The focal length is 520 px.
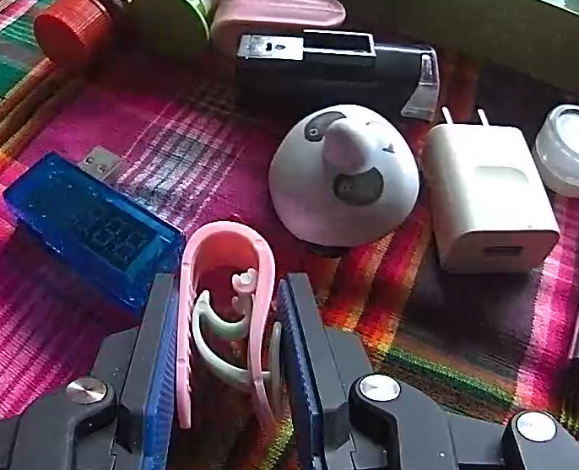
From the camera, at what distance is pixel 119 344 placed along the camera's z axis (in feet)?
0.308

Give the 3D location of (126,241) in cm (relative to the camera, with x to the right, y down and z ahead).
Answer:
(-4.1, 0.2, 12.7)

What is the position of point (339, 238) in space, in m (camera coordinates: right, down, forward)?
(0.013, 0.001, 0.136)

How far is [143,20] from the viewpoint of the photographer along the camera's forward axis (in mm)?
172

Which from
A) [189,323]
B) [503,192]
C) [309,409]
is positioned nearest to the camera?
[309,409]

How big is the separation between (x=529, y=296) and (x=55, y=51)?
18.2cm

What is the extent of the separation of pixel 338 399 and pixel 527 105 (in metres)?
0.151

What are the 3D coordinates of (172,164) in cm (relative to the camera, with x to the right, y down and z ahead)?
(-3.6, -2.2, 15.8)

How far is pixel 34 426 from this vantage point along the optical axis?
0.068 m

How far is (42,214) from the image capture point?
13.0 cm

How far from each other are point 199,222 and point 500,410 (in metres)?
0.098

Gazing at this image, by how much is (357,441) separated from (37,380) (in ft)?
0.273

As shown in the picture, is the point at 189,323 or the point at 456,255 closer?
the point at 189,323

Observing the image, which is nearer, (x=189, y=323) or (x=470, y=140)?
(x=189, y=323)

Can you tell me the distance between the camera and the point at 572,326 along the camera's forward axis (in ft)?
0.438

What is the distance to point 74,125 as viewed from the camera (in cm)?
16.4

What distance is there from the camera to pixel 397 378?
0.124 meters

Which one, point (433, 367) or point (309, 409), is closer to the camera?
point (309, 409)

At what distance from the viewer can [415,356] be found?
0.420 ft

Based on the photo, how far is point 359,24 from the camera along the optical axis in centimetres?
20.0

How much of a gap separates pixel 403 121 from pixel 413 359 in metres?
0.081

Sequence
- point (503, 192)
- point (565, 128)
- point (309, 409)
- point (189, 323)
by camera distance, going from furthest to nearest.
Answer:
point (565, 128), point (503, 192), point (189, 323), point (309, 409)

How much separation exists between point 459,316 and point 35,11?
0.708 feet
